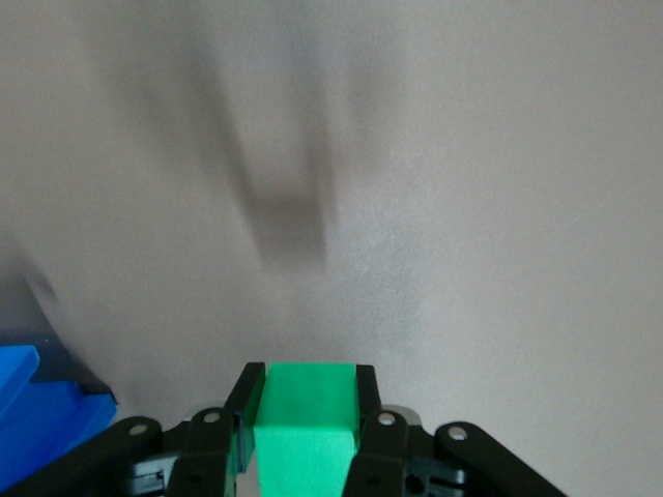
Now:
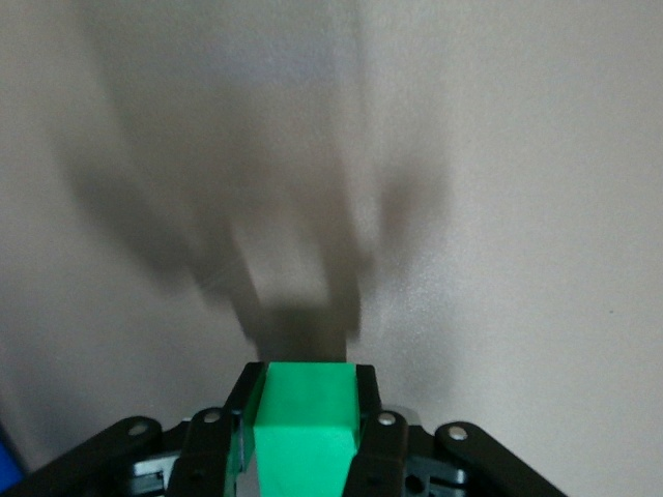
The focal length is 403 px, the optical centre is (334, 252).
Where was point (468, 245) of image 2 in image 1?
[424, 368]
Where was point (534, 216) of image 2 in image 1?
[461, 354]
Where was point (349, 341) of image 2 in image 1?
hidden
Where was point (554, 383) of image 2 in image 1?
hidden
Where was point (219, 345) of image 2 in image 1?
hidden
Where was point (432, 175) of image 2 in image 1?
[403, 334]
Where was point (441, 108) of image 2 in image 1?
[407, 303]
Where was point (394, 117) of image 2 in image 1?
[381, 307]
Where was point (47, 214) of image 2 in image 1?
[177, 349]
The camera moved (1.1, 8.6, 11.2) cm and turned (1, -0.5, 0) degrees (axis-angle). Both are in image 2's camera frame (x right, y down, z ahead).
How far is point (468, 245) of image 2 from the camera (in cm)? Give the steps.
Match in image 1: (424, 368)
Lens distortion: small
With the camera's turn undone = (424, 368) rotated by (-1, 0.5, 0) degrees = (428, 376)
Parallax in y = 376 - 245 = 131 px
Pixels from centre = 376 - 252 = 124 px
Depth = (focal length · move down - pixels from centre · move ahead) / parallax = (403 · 8.6 - 124 · 11.2) / 131 = (3465.8 - 1388.8) / 131 = 2077 / 131 = 15.9 cm
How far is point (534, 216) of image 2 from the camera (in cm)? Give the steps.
Match in image 1: (461, 354)
Lens distortion: small
With the camera's turn undone = (461, 354) rotated by (-1, 0.5, 0) degrees = (465, 362)
Parallax in y = 362 - 216 = 146 px
Pixels from centre = 362 - 252 = 110 px
Depth = (focal length · move down - pixels from centre · move ahead) / parallax = (403 · 8.6 - 110 · 11.2) / 146 = (3465.8 - 1232) / 146 = 2233.8 / 146 = 15.3 cm
